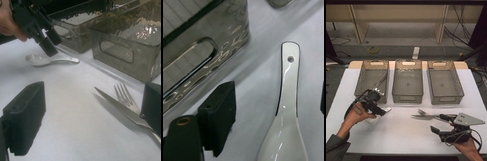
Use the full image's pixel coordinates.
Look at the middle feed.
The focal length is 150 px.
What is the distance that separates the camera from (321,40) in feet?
0.440

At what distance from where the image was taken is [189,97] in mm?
142

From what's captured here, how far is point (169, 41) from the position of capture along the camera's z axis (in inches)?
2.63

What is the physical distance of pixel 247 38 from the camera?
5.28 inches

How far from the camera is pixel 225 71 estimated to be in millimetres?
142

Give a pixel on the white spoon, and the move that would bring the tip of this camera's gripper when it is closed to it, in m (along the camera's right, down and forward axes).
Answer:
(286, 110), offset (0.010, 0.020, 0.015)

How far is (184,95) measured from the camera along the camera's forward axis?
135 mm

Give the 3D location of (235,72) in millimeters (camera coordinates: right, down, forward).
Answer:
(-7, -7, 141)

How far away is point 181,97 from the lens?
135 millimetres

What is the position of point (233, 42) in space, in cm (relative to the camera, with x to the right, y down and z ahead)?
(-0.8, -2.9, 11.5)

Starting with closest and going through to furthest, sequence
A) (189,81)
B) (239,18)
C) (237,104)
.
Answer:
(239,18) → (189,81) → (237,104)

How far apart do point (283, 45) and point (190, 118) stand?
102mm

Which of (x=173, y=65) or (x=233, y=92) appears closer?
(x=233, y=92)

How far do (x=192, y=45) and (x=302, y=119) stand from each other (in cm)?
11.0

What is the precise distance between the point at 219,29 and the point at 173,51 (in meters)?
0.026

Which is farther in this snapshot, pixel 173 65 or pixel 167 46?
pixel 173 65

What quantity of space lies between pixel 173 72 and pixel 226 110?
8.6 cm

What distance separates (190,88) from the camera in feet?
0.429
